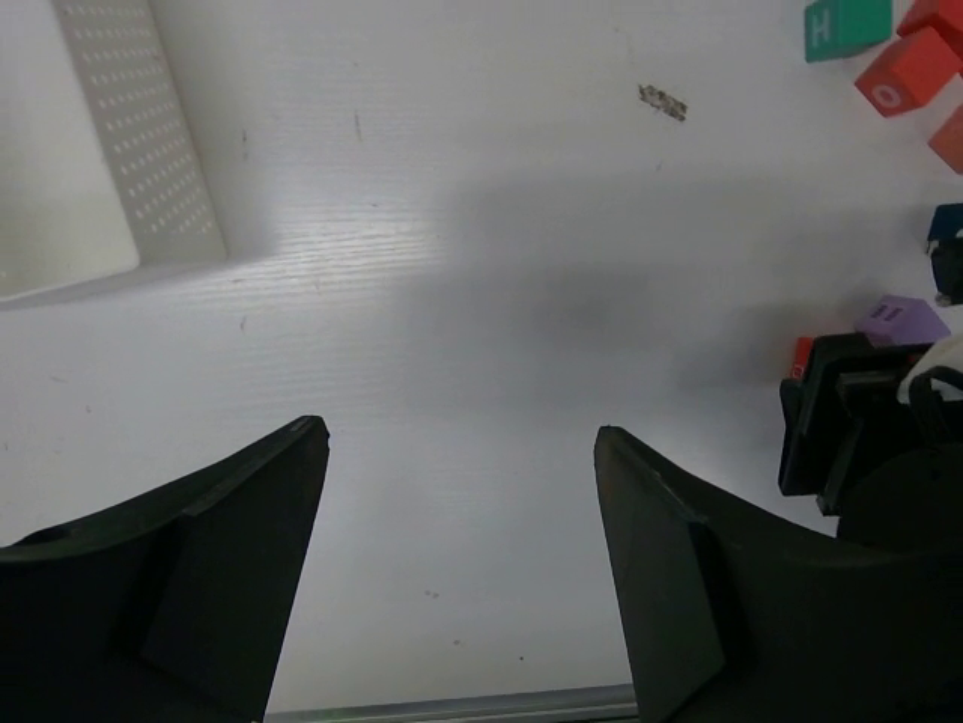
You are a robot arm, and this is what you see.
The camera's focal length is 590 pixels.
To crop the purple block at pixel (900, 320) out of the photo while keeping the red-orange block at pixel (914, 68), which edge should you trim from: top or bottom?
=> bottom
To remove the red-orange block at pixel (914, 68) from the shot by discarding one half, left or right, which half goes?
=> right
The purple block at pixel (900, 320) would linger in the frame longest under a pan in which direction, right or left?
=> right
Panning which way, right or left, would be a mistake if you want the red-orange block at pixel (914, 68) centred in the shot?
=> left
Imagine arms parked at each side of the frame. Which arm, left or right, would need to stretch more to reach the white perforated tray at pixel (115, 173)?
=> right
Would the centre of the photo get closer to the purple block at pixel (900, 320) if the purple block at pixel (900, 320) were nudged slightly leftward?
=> yes
